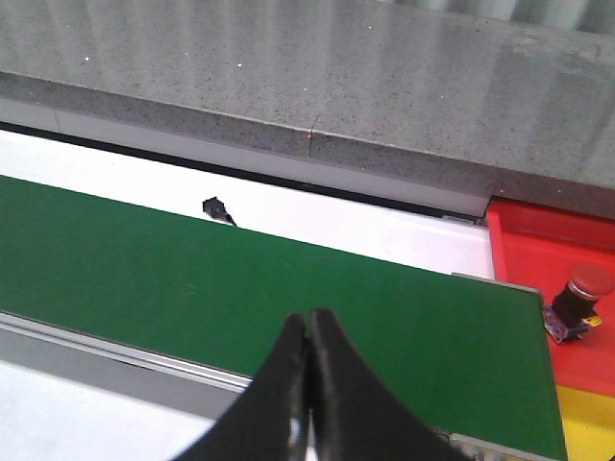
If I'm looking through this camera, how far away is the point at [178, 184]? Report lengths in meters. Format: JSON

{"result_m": 0.614}

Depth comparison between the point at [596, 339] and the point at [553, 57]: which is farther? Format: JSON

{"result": "point at [553, 57]"}

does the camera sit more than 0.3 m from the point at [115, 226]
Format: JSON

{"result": true}

